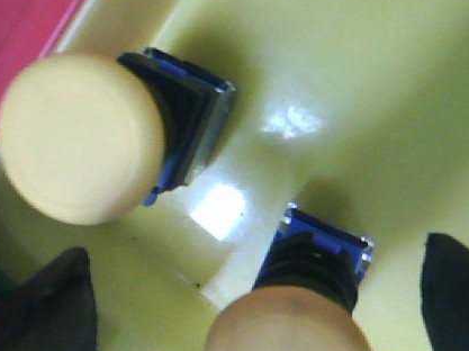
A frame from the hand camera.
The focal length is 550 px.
Operator: If this photo were printed on thin paper and viewed from the front, which side would the glossy yellow tray @ (x=435, y=56) be on, right or left?
Robot: right
Operator: If this photo were cropped to just its left half, would most of the glossy yellow tray @ (x=435, y=56) survive the crop?
Robot: no
